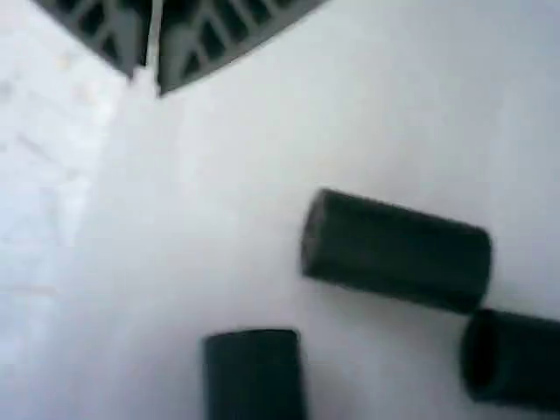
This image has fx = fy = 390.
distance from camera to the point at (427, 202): 184 millimetres
